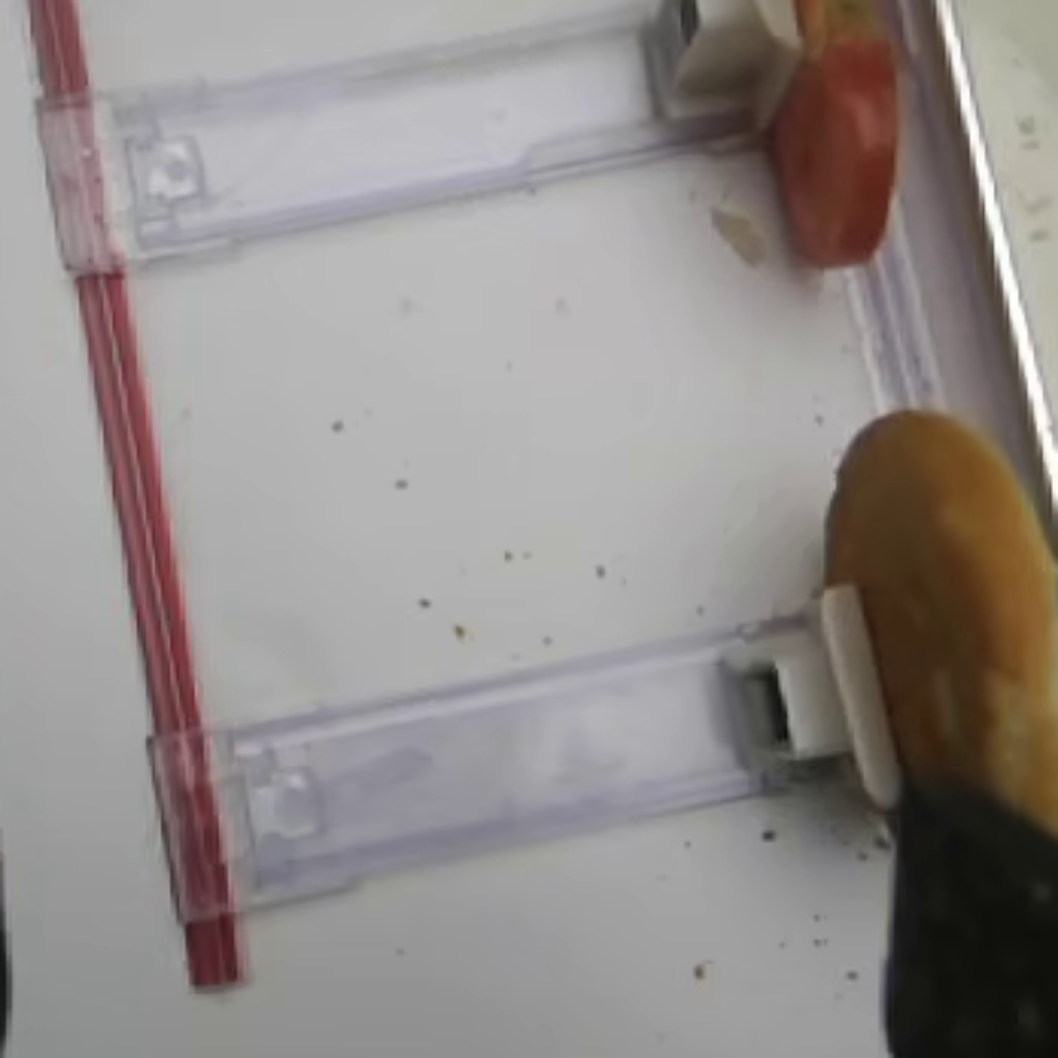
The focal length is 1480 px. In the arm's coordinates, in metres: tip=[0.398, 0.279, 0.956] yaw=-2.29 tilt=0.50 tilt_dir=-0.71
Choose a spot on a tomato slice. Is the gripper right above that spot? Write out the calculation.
Tomato slice: at (837, 135)
Going straight down, the gripper lands at: (441, 797)
Error right in the image ≈ 0.074 m
Error up in the image ≈ 0.122 m
Image right, in the arm's axes = (cos(yaw), sin(yaw)) = (cos(-2.29), sin(-2.29)) = (-0.659, -0.752)
Image up, in the arm's axes = (-sin(yaw), cos(yaw)) = (0.752, -0.659)
Move = error right * image right + error up * image up = 0.074 * (-0.659, -0.752) + 0.122 * (0.752, -0.659) = (0.043, -0.136) m
Goal = tip + move = (0.398, 0.279) + (0.043, -0.136) = (0.441, 0.143) m
Length of the move = sqrt(0.043^2 + (-0.136)^2) = 0.143 m
Lined up (within 0.02 m)? 0.143 >= 0.02, so no
